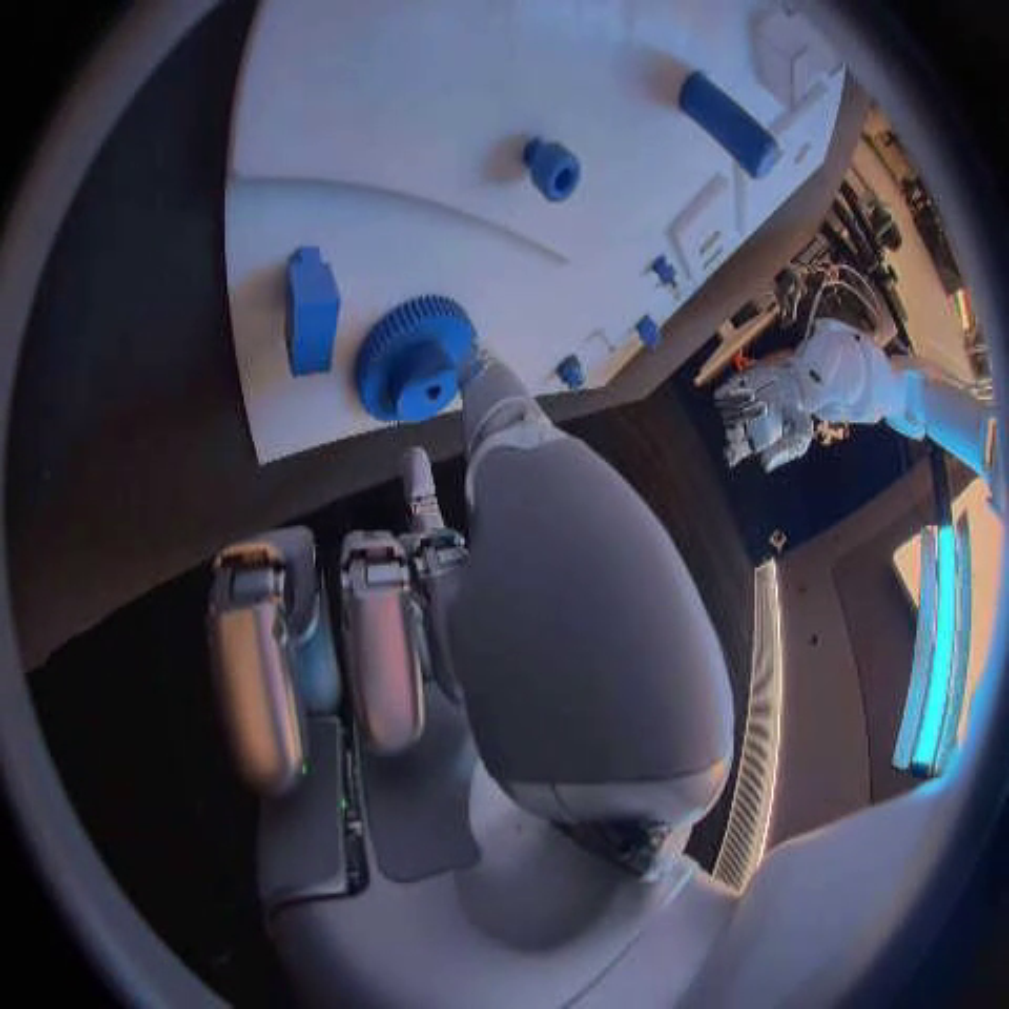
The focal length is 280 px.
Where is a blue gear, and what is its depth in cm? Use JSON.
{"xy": [408, 366], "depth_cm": 10.9}
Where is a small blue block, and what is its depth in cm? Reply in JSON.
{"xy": [314, 295], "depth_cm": 5.4}
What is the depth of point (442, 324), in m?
0.108
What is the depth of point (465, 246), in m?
0.090
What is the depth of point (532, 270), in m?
0.119
